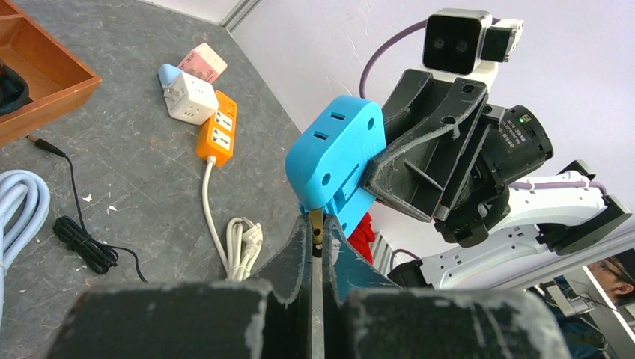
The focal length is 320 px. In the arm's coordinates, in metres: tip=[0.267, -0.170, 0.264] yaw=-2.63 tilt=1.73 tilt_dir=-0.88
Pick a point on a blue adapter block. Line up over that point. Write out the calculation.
Blue adapter block: at (342, 140)
Spot straight below the gripper: (318, 220)
Offset right in the picture ≈ -0.020 m (measured parallel to the ground, though from here the point appears right of the landing spot)
Offset up in the picture ≈ 0.010 m
Picture right, in the arm's axes = (cos(yaw), sin(yaw)) = (cos(-2.63), sin(-2.63)) = (-0.872, -0.490)
Picture up, in the arm's axes = (-sin(yaw), cos(yaw)) = (0.490, -0.872)
Move = offset right * picture right + offset up * picture up = -0.020 * (-0.872, -0.490) + 0.010 * (0.490, -0.872) = (0.022, 0.001) m
Goal = tip + move = (0.267, -0.170) + (0.022, 0.001) = (0.289, -0.169) m
Distance to move = sqrt(0.022^2 + 0.001^2) = 0.022 m
Lined up before moving (within 0.02 m)? 0.022 >= 0.02, so no
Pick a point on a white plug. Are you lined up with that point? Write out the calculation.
White plug: at (188, 93)
Spot straight below the gripper: (318, 220)
Offset right in the picture ≈ -0.076 m
Offset up in the picture ≈ 0.358 m
Picture right, in the arm's axes = (cos(yaw), sin(yaw)) = (cos(-2.63), sin(-2.63)) = (-0.872, -0.490)
Picture up, in the arm's axes = (-sin(yaw), cos(yaw)) = (0.490, -0.872)
Move = offset right * picture right + offset up * picture up = -0.076 * (-0.872, -0.490) + 0.358 * (0.490, -0.872) = (0.242, -0.275) m
Goal = tip + move = (0.267, -0.170) + (0.242, -0.275) = (0.509, -0.445) m
Distance to move = sqrt(0.242^2 + (-0.275)^2) = 0.366 m
Lined up (within 0.02 m)? 0.366 >= 0.02, so no
